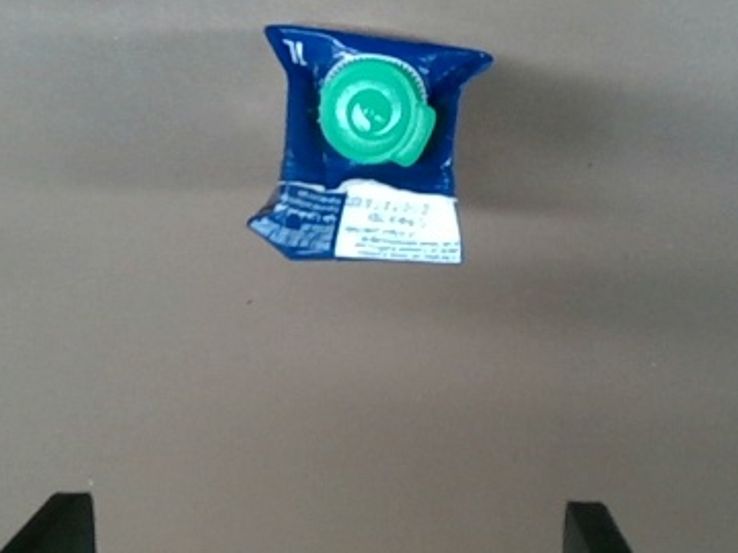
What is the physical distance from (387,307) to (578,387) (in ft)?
0.410

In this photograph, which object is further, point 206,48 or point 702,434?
point 702,434

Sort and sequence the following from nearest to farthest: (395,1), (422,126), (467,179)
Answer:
(422,126), (395,1), (467,179)

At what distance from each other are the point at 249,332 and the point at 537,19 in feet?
0.780

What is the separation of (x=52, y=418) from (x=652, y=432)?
0.363 m

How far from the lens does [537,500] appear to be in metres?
0.498

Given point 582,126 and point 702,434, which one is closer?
point 582,126

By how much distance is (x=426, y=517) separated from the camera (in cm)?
50.2

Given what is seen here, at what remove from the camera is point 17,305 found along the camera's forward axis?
464 millimetres

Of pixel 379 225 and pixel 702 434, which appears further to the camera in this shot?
pixel 702 434

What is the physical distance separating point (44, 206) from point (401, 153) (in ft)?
0.943

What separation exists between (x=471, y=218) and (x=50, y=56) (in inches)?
9.68

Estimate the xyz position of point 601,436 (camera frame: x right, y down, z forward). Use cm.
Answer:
(14.1, 9.7, 48.6)

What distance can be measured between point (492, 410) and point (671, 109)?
0.659 feet

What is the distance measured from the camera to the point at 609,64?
424mm

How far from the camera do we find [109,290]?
46.1 centimetres

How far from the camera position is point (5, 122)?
0.434 metres

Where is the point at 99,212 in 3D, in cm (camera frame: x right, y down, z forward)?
(-15.1, -3.6, 44.8)

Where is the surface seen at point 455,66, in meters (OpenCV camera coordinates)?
(0.027, -0.066, 0.247)

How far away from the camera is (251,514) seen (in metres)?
0.502

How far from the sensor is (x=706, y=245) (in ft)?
1.484

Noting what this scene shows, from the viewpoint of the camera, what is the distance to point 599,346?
1.541ft

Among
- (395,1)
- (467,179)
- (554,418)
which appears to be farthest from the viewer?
(554,418)
